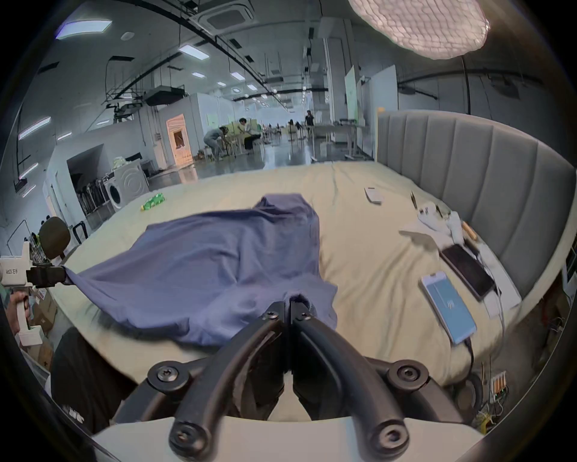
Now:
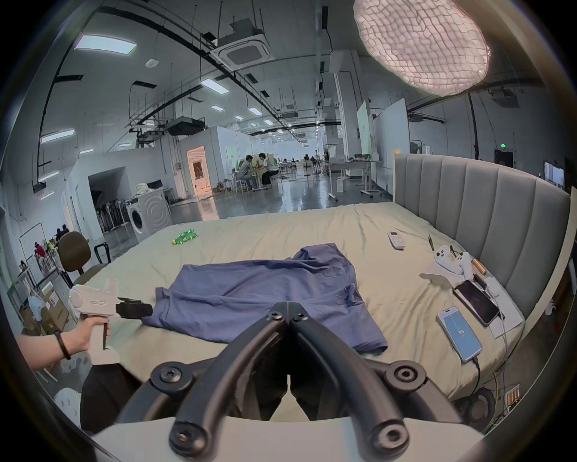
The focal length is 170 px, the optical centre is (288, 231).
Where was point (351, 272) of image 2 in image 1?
[314, 223]
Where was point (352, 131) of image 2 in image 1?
[340, 96]
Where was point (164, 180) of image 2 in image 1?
[144, 152]
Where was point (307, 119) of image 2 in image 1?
[293, 85]
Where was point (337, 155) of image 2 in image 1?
[322, 121]
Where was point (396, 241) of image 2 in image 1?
[373, 195]
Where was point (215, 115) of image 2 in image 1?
[196, 82]
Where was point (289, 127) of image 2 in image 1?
[274, 92]
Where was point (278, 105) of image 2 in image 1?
[263, 70]
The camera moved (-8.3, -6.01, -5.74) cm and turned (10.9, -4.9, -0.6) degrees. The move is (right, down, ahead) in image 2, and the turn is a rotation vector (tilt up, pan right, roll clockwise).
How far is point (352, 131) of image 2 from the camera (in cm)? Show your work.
Match in image 1: (340, 96)
Lens distortion: too large to triangulate
Estimated depth ≈ 501.4 cm
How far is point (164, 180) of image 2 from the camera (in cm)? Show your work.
Match in image 1: (144, 152)
Lens distortion: too large to triangulate
Estimated depth ≈ 629.1 cm
